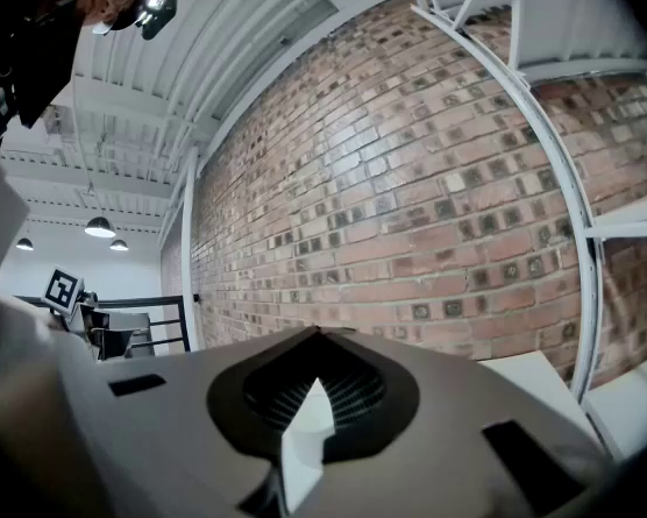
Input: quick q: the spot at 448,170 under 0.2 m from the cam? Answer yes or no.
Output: no
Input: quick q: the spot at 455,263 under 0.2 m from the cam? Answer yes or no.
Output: no
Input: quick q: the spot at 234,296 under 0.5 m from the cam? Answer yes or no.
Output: no
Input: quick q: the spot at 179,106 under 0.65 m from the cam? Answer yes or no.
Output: no
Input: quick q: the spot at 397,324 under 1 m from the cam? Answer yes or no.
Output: yes
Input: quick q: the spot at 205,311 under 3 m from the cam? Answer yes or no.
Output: yes
